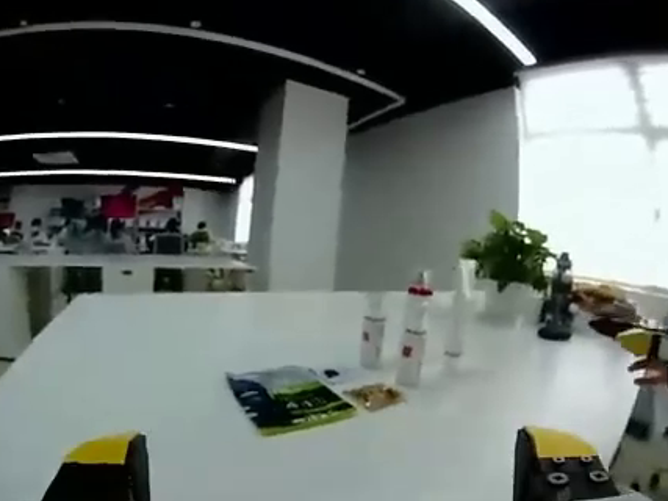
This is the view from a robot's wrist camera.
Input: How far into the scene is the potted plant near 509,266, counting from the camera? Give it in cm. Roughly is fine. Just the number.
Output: 101
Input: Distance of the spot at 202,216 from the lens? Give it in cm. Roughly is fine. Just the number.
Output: 500
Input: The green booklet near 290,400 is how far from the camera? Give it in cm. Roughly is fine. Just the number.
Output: 38
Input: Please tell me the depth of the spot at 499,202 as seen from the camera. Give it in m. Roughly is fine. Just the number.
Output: 2.47
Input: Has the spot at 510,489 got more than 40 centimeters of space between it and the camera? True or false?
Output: False.
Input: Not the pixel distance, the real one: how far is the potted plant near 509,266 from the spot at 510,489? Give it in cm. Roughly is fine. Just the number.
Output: 93
